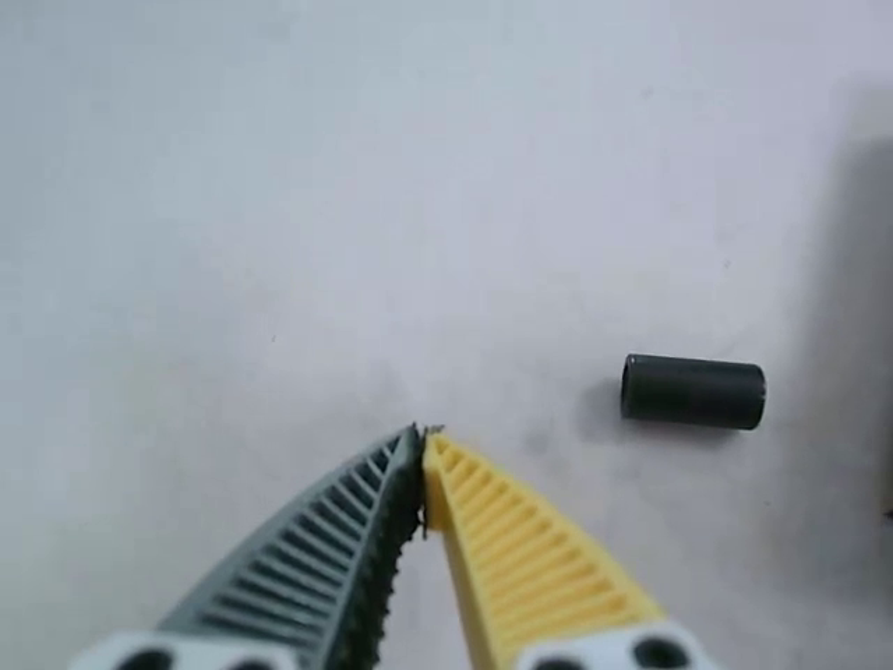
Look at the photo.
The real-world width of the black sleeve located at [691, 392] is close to 0.017 meters.
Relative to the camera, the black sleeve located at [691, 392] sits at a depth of 0.162 meters.
